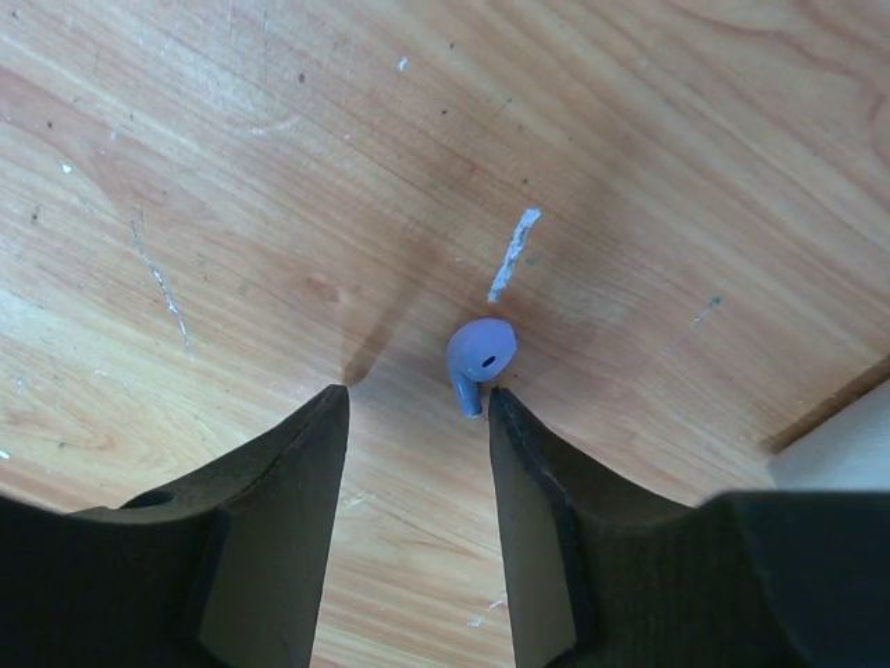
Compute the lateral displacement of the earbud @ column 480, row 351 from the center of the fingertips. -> 0.7 inches to the right
